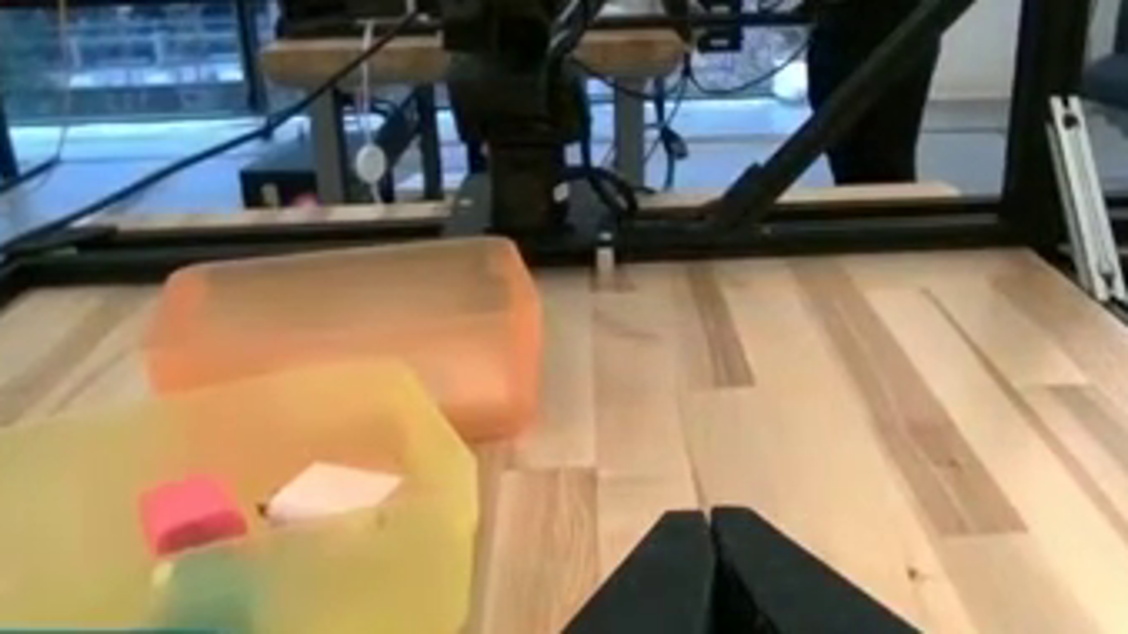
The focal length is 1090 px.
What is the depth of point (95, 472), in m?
0.431
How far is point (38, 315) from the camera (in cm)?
72.6
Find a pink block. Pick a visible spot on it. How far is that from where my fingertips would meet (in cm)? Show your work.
Where the fingertips would meet: pixel (718, 559), depth ≈ 11.0 cm
Pink block: pixel (191, 512), depth ≈ 41.6 cm
Forward = object depth − fingertip depth = 41.6 − 11.0 = 30.6 cm
Right of the fingertips ≈ -17.5 cm
Down from the fingertips ≈ 3.6 cm
Straight-line distance = √(forward² + right² + down²) = √(30.6² + (-17.5)² + 3.6²) = 35.4 cm
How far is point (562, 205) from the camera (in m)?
0.790
